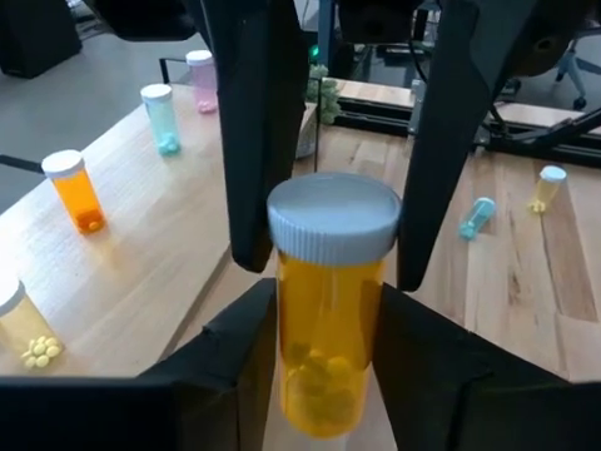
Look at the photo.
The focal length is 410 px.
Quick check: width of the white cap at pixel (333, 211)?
2.7 cm

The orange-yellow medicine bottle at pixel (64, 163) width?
2.3 cm

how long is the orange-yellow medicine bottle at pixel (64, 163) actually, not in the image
6.2 cm

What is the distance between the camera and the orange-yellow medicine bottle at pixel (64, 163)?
27.8 cm

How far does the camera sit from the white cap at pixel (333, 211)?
8.5 cm

